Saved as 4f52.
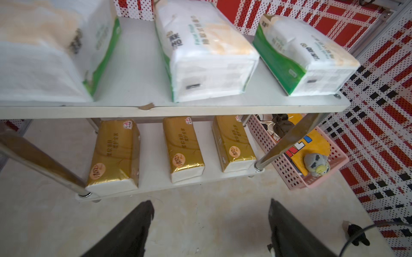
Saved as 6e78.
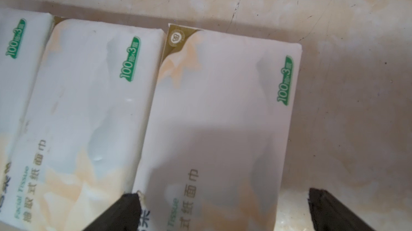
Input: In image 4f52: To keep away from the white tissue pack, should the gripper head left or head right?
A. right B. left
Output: B.
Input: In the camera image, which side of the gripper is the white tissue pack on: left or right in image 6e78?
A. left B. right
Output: A.
